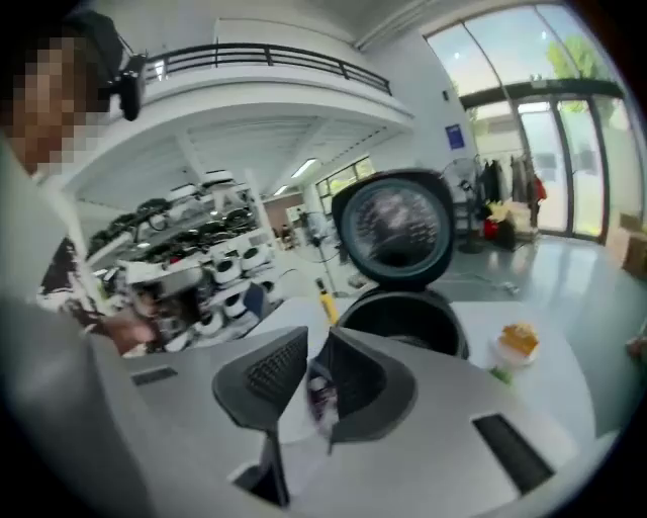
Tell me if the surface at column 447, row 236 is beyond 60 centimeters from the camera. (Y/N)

N

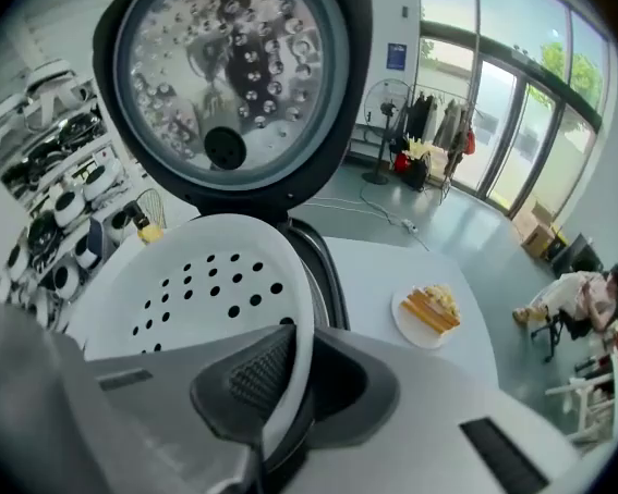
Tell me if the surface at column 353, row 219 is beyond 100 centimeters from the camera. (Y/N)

Y

